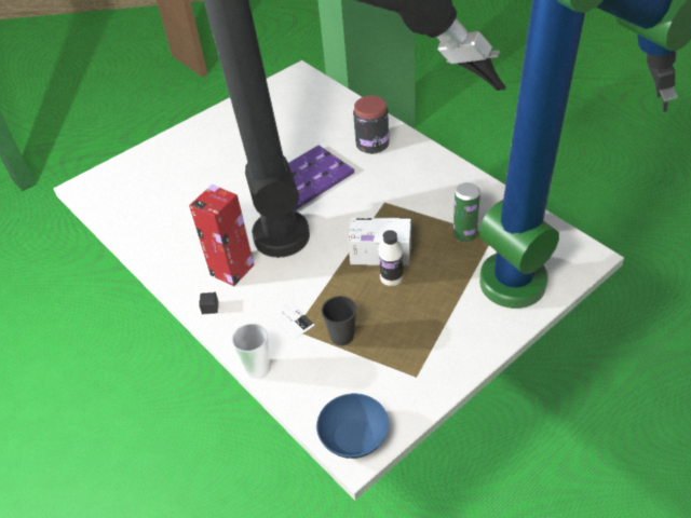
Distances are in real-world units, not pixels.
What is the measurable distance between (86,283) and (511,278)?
1.802 metres

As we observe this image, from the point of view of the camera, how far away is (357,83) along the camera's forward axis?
2.905 meters

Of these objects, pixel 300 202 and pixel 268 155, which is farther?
pixel 300 202

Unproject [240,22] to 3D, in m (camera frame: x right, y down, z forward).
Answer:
(-0.175, -0.396, 1.300)

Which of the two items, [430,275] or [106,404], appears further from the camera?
[106,404]

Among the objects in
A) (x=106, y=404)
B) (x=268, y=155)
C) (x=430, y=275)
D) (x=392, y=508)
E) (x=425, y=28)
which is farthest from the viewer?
(x=106, y=404)

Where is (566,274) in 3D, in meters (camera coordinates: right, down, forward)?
(0.461, 0.033, 1.589)

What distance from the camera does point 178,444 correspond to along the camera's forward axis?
2.331 metres

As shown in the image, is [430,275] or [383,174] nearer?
[430,275]

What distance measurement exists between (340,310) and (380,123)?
54.4 centimetres

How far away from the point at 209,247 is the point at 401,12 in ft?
1.951

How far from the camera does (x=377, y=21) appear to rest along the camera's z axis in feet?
9.174

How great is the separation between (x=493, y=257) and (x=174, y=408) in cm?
126.6

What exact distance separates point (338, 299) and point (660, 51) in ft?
2.436

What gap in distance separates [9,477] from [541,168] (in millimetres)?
1826

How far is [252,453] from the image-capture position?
228.8 centimetres

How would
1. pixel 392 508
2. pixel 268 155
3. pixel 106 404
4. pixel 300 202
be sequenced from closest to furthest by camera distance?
pixel 268 155
pixel 300 202
pixel 392 508
pixel 106 404

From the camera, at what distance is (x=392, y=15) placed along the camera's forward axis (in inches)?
111.57

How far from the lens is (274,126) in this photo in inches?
58.42

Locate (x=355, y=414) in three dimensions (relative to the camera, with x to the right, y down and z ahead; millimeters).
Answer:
(19, 281, 1389)

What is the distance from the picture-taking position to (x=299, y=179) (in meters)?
1.835

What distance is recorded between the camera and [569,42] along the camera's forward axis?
114.3 cm

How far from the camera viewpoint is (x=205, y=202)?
1511 mm
